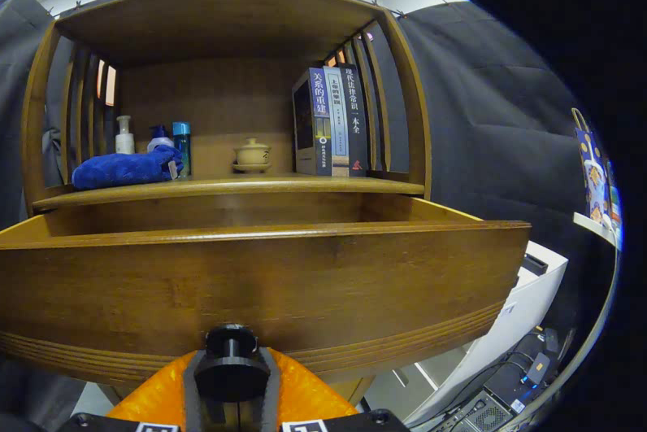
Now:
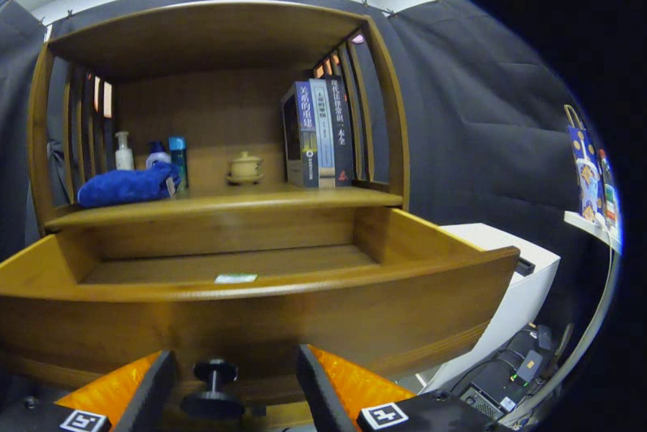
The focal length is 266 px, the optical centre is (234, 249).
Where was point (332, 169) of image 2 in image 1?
[345, 158]
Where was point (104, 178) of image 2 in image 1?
[102, 159]
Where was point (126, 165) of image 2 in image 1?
[126, 149]
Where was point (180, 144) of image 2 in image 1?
[184, 129]
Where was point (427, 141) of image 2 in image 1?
[434, 142]
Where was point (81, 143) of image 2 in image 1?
[80, 126]
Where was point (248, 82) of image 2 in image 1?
[257, 70]
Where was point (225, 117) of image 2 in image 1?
[232, 105]
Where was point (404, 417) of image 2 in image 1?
on the gripper
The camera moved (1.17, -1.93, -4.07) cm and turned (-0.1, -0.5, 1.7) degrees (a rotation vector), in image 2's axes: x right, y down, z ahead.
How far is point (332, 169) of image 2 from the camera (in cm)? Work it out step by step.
Same point in image 1: (345, 158)
Lens distortion: too large to triangulate
Depth ~ 46.6 cm
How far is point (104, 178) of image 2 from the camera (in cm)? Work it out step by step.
Same point in image 1: (102, 159)
Lens distortion: too large to triangulate
Depth ~ 44.0 cm
